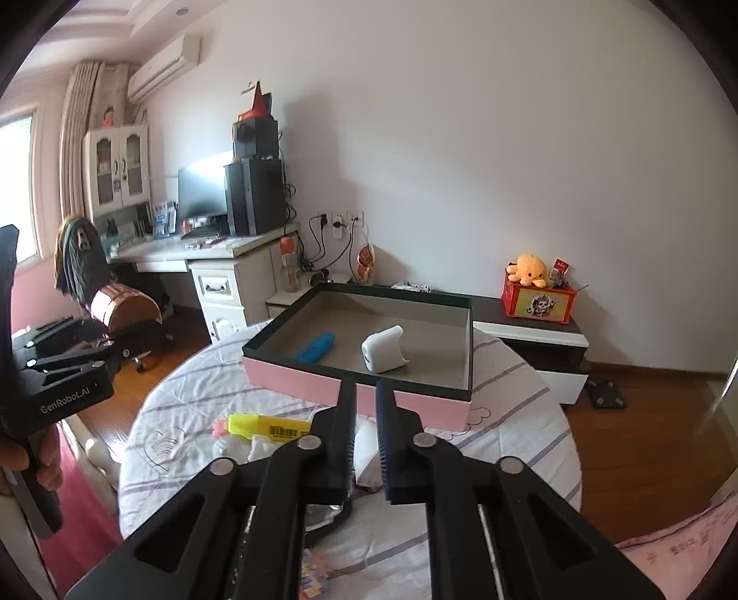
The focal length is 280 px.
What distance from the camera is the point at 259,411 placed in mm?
314

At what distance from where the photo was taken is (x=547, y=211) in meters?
1.069

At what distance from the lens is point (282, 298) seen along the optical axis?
129.4cm

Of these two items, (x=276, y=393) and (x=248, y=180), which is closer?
(x=276, y=393)

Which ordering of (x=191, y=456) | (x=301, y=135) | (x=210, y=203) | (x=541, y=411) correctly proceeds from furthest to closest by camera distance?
(x=210, y=203) → (x=301, y=135) → (x=541, y=411) → (x=191, y=456)

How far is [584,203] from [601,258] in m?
0.297

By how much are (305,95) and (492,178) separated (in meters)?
1.043

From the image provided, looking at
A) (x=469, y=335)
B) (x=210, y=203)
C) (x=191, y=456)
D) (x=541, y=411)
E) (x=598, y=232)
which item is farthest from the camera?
(x=210, y=203)

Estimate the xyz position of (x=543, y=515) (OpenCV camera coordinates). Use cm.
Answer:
(4.5, 5.0, 4.7)

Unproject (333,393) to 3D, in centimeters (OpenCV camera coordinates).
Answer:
(-3.4, 8.7, 31.4)

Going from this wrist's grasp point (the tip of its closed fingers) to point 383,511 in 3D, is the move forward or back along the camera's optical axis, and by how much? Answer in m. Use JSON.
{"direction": "forward", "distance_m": 0.075}

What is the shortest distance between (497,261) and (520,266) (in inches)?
7.00

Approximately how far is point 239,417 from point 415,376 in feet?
0.732

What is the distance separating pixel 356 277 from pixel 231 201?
74.7 centimetres

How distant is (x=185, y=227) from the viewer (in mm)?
1657

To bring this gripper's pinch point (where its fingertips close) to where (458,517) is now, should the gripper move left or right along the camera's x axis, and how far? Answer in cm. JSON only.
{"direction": "right", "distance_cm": 2.0}

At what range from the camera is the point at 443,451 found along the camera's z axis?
2.88 inches

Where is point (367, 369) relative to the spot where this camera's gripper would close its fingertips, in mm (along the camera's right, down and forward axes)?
(5, 34, 249)

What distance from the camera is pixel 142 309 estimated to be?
0.147 m

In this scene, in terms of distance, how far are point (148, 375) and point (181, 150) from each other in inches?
61.75

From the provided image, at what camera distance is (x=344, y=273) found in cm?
151.2

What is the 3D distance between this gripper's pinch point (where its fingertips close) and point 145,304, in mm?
155

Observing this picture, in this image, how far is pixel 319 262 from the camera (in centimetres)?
152.7

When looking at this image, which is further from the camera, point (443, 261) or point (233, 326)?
point (443, 261)

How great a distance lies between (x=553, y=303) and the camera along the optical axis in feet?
3.454

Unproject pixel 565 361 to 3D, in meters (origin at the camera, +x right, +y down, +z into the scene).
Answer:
(0.883, 0.198, 1.004)

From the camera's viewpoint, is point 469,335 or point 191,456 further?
point 469,335
